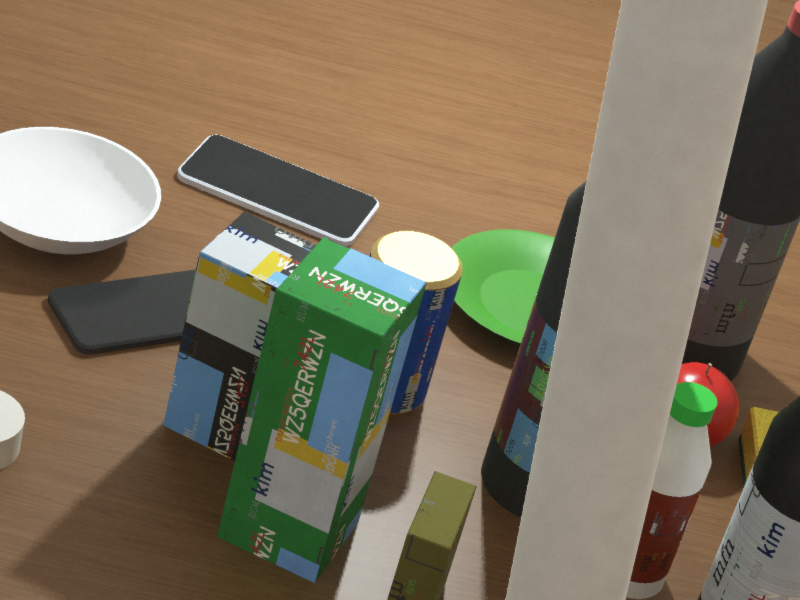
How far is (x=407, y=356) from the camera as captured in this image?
162.9cm

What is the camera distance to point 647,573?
155.3cm

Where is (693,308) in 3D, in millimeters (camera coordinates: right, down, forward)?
(142, 4, 1115)

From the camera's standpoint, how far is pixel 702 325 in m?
1.743

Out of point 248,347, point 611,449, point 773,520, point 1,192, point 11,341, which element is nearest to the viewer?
point 611,449

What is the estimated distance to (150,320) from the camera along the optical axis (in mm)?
1678

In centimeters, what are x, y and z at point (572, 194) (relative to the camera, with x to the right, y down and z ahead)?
(11.3, -6.9, 150.9)

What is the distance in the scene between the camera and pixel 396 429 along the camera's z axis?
165.4cm

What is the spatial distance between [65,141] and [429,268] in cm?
35.3

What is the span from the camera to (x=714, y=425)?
1676 millimetres

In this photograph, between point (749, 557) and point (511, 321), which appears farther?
point (511, 321)

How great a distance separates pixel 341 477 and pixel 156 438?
0.188 meters

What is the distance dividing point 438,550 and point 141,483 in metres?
0.232

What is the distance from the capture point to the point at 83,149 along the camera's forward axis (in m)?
1.798

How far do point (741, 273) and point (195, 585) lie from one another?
1.615 ft

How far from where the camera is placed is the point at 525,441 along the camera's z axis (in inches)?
62.04

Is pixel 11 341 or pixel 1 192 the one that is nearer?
pixel 11 341
